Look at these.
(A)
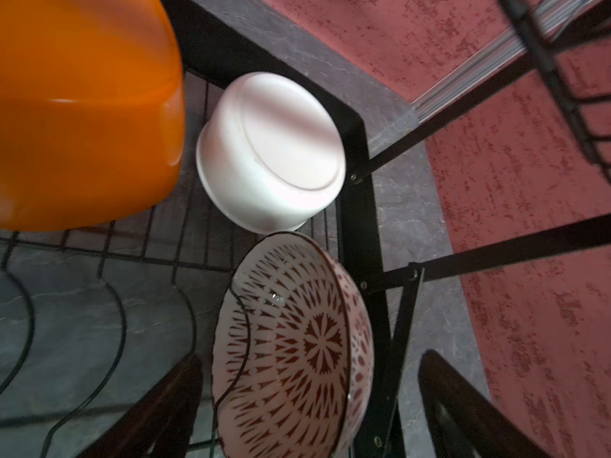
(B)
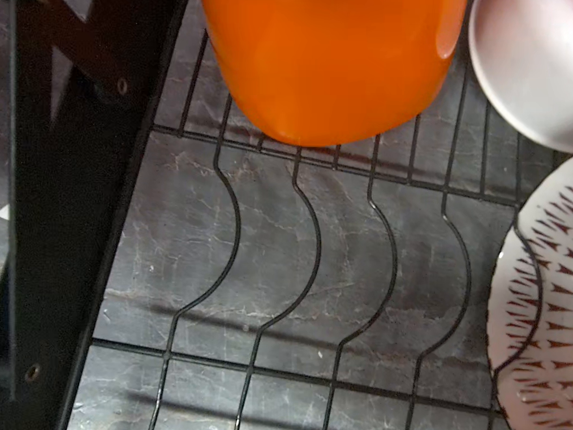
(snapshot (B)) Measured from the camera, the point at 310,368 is 7.2 inches away.
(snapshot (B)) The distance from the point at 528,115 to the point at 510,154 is 1.1 inches.
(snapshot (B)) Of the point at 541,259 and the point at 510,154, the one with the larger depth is the point at 510,154.
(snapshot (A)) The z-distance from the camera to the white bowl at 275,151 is 6.3 inches.
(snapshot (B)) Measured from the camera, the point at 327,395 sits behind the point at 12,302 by 1.5 inches.
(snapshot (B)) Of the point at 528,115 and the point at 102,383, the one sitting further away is the point at 102,383.
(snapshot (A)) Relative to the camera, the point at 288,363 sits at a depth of 6.3 inches.
